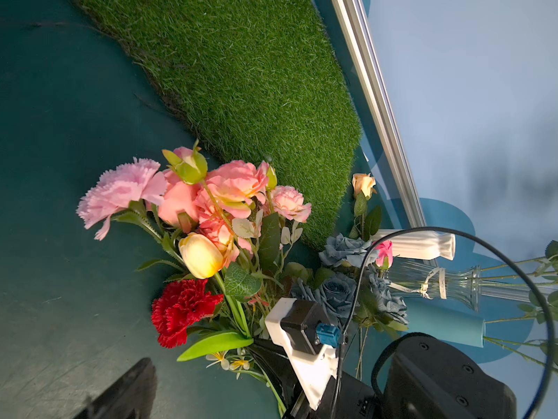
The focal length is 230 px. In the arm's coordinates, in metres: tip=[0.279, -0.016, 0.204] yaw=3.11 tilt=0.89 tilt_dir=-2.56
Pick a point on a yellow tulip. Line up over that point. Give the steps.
Yellow tulip: pixel (200, 254)
Spot straight below the gripper: (135, 280)
Offset right in the picture ≈ 0.023 m
Offset up in the picture ≈ 0.030 m
Picture right, in the arm's axes = (cos(yaw), sin(yaw)) = (cos(3.11), sin(3.11)) = (-1.000, 0.032)
Picture up, in the arm's axes = (-sin(yaw), cos(yaw)) = (-0.032, -1.000)
Move = offset right · picture right + offset up · picture up = 0.023 · (-1.000, 0.032) + 0.030 · (-0.032, -1.000) = (-0.024, -0.029) m
New position = tip + move = (0.279, -0.016) + (-0.024, -0.029) = (0.255, -0.045) m
Distance to move = √((-0.024)² + (-0.029)²) = 0.038 m
Already lined up (within 0.02 m)? 0.038 ≥ 0.02, so no
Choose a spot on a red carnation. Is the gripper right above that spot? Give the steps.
Red carnation: pixel (184, 304)
Spot straight below the gripper: (135, 280)
Offset right in the picture ≈ 0.030 m
Offset up in the picture ≈ -0.019 m
Picture right, in the arm's axes = (cos(yaw), sin(yaw)) = (cos(3.11), sin(3.11)) = (-1.000, 0.032)
Picture up, in the arm's axes = (-sin(yaw), cos(yaw)) = (-0.032, -1.000)
Move = offset right · picture right + offset up · picture up = 0.030 · (-1.000, 0.032) + (-0.019) · (-0.032, -1.000) = (-0.029, 0.020) m
New position = tip + move = (0.279, -0.016) + (-0.029, 0.020) = (0.250, 0.004) m
Distance to move = √((-0.029)² + 0.020²) = 0.035 m
Lined up (within 0.02 m)? 0.035 ≥ 0.02, so no
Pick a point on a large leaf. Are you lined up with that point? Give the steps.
Large leaf: pixel (242, 284)
Spot straight below the gripper: (135, 280)
Offset right in the picture ≈ 0.066 m
Offset up in the picture ≈ -0.001 m
Picture right, in the arm's axes = (cos(yaw), sin(yaw)) = (cos(3.11), sin(3.11)) = (-1.000, 0.032)
Picture up, in the arm's axes = (-sin(yaw), cos(yaw)) = (-0.032, -1.000)
Move = offset right · picture right + offset up · picture up = 0.066 · (-1.000, 0.032) + (-0.001) · (-0.032, -1.000) = (-0.066, 0.003) m
New position = tip + move = (0.279, -0.016) + (-0.066, 0.003) = (0.213, -0.013) m
Distance to move = √((-0.066)² + 0.003²) = 0.066 m
Lined up (within 0.02 m)? 0.066 ≥ 0.02, so no
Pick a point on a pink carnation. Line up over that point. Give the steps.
Pink carnation: pixel (286, 198)
Spot straight below the gripper: (135, 280)
Offset right in the picture ≈ 0.143 m
Offset up in the picture ≈ 0.079 m
Picture right, in the arm's axes = (cos(yaw), sin(yaw)) = (cos(3.11), sin(3.11)) = (-1.000, 0.032)
Picture up, in the arm's axes = (-sin(yaw), cos(yaw)) = (-0.032, -1.000)
Move = offset right · picture right + offset up · picture up = 0.143 · (-1.000, 0.032) + 0.079 · (-0.032, -1.000) = (-0.146, -0.074) m
New position = tip + move = (0.279, -0.016) + (-0.146, -0.074) = (0.133, -0.090) m
Distance to move = √((-0.146)² + (-0.074)²) = 0.164 m
Already lined up (within 0.02 m)? 0.164 ≥ 0.02, so no
